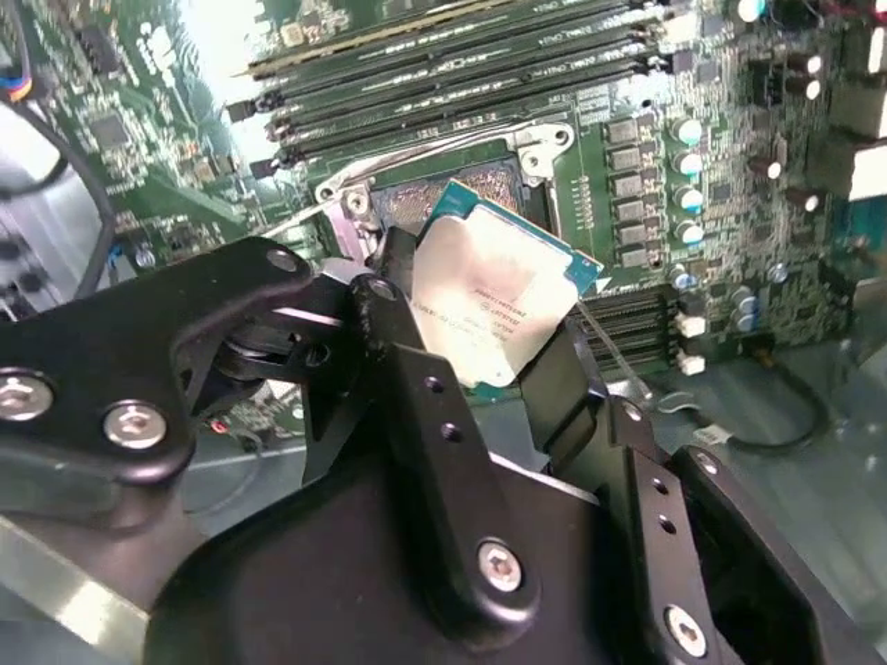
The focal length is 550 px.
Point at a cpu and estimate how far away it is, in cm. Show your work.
Location: (495, 304)
Edge pixels: (415, 254), (551, 335)
Size in the image = sqrt((551 - 415)^2 + (335 - 254)^2) = 158 px
True size: about 4.3 cm
Distance = focal length * true size / size in the image = 550 * 4.3 / 158 = 15.0 cm
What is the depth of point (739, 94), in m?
0.201
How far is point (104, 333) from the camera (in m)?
0.068
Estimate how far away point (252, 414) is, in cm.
28.6
